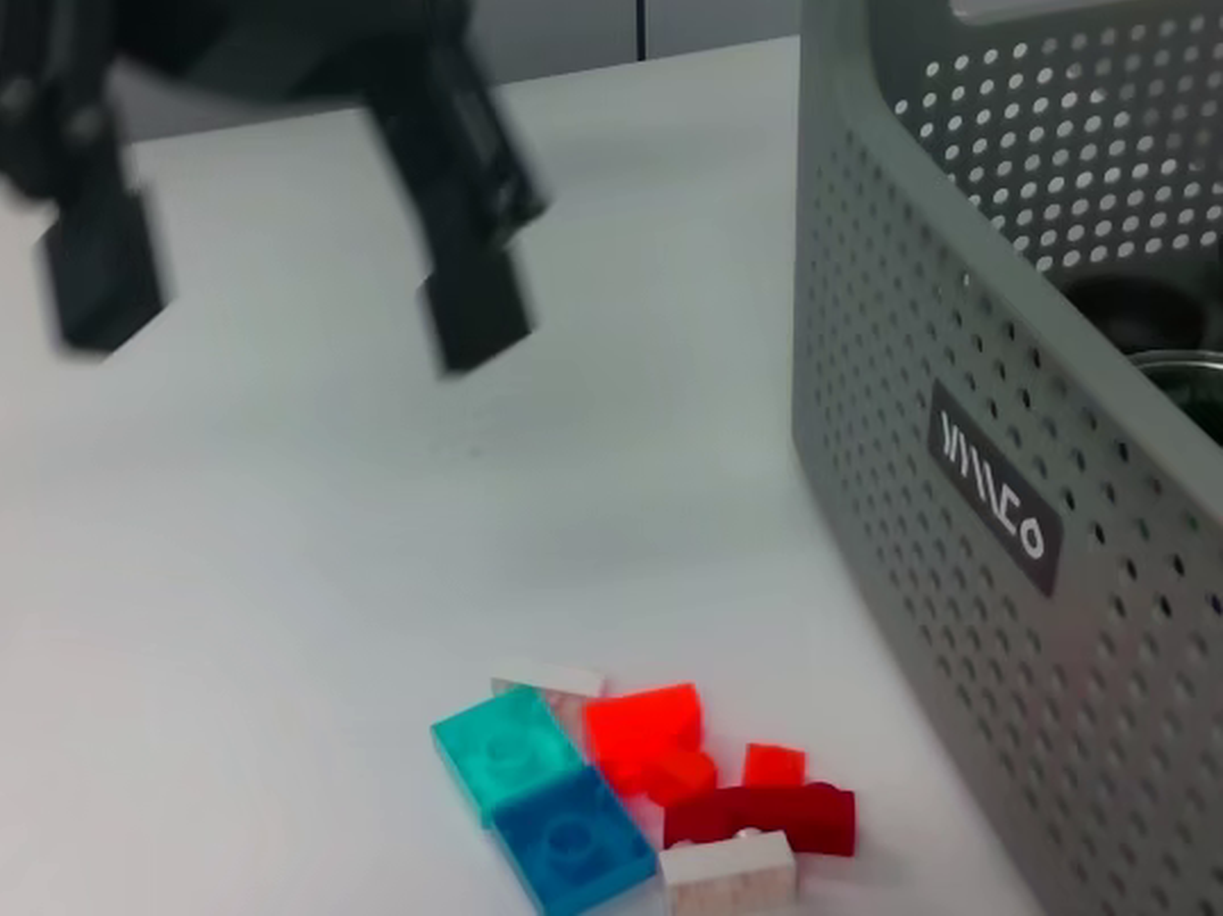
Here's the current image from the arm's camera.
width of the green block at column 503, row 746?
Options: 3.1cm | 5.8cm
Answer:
3.1cm
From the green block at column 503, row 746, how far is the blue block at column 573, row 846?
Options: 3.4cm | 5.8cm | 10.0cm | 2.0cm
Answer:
3.4cm
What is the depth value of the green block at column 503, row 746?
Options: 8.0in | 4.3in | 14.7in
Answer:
14.7in
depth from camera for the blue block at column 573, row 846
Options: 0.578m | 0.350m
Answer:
0.350m
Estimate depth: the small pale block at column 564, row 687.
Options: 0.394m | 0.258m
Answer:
0.394m
